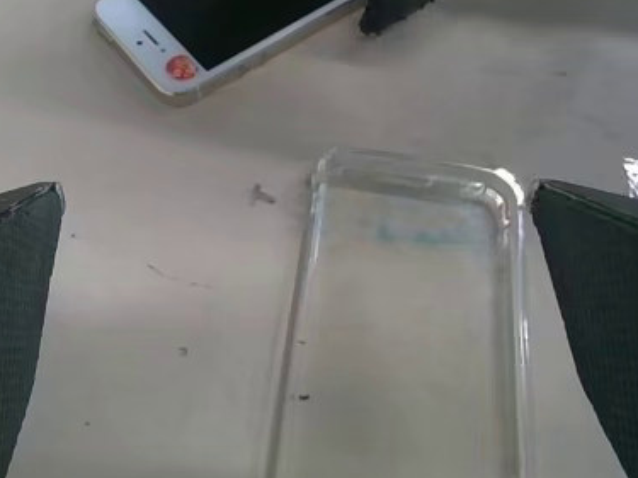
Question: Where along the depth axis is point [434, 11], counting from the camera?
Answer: about 23.9 cm

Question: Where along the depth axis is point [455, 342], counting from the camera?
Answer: about 18.3 cm

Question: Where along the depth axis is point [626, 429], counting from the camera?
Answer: about 8.3 cm

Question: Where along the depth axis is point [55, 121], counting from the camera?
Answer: about 19.8 cm

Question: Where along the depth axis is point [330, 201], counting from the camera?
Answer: about 19.9 cm

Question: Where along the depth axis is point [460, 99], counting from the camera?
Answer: about 22.1 cm

